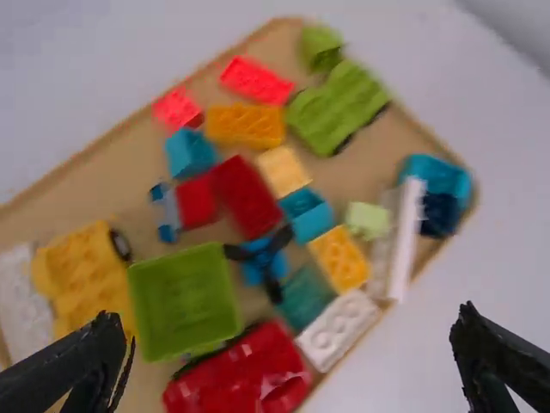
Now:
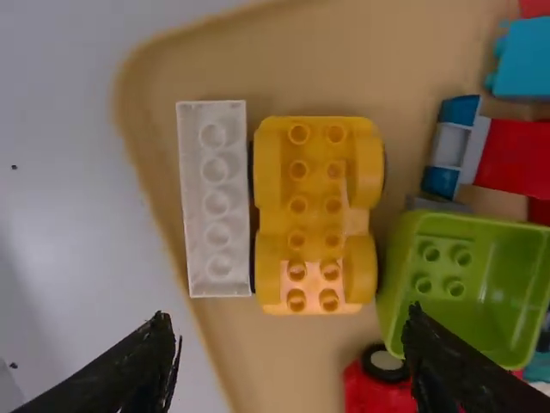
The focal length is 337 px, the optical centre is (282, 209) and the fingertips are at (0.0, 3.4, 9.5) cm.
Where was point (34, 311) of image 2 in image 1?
out of view
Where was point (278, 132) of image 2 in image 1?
[46, 252]
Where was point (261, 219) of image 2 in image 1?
[57, 308]
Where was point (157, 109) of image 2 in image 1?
out of view
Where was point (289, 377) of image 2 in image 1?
out of view
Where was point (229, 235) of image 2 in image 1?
[44, 332]
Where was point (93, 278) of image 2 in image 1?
out of view
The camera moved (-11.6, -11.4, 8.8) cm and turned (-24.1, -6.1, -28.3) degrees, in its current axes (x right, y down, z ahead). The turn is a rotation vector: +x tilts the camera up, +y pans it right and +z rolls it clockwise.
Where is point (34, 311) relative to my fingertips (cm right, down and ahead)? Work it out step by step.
Match in image 1: out of view, so can't triangulate
Depth by eye: about 19.1 cm
Right of the camera = (x - centre x) * depth / focal length = (34 - 282) * 19.1 / 337 = -14.1 cm
Down from the camera = (y - centre y) * depth / focal length = (311 - 209) * 19.1 / 337 = 5.8 cm
Offset = (right, down, depth) - fingertips = (-14.1, 5.8, 19.1) - (0.0, 3.4, 9.5) = (-14.1, 2.4, 9.6) cm
Is that point where the fingertips would close? no
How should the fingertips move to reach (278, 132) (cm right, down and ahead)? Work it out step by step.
Match in image 1: (46, 252)
Lens distortion: small
With the camera's turn undone = (46, 252) rotated by (24.1, 6.1, 28.3) degrees = (117, -1)
Shift in x = 117 - 278 = -161 px
Pixels from centre = 117 - 282 = -165 px
Depth = (focal length * move right - pixels from centre * move ahead) / shift = (337 * (-11.6) - (-165) * 8.8) / (-161) = (-3909.2 - (-1452)) / (-161) = -2457.2 / (-161) = 15.3 cm
Right of the camera = (x - centre x) * depth / focal length = (278 - 282) * 15.3 / 337 = -0.2 cm
Down from the camera = (y - centre y) * depth / focal length = (132 - 209) * 15.3 / 337 = -3.5 cm
Offset = (right, down, depth) - fingertips = (-0.2, -3.5, 15.3) - (0.0, 3.4, 9.5) = (-0.2, -6.9, 5.8) cm
Is that point where the fingertips would close? no
